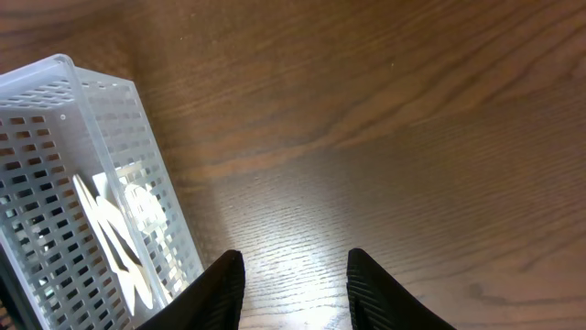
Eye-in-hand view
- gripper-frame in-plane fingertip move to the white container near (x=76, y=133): left: 9.1 inches, down: 1.2 inches
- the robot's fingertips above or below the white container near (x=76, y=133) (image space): below
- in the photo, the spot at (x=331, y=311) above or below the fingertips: below
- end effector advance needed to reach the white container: 8.9 inches
